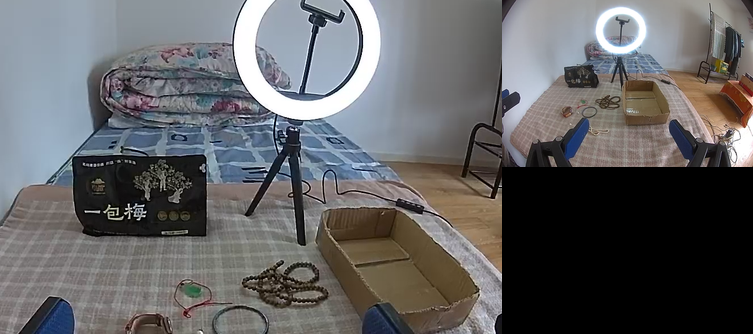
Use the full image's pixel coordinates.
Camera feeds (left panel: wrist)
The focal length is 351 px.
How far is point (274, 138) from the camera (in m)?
1.249
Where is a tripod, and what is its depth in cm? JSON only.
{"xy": [295, 150], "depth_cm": 60.2}
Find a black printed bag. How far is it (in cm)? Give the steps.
Pixel: (140, 196)
Endpoints: (139, 155), (139, 235)
Apparent size = 235 - 155 = 80 px
True size ~ 14.2 cm
Distance from the camera = focal length * true size / apparent size = 351 * 14.2 / 80 = 62.3 cm
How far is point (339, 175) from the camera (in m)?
0.920
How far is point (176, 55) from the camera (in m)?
1.246
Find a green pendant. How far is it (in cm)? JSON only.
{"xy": [192, 292], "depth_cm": 48.4}
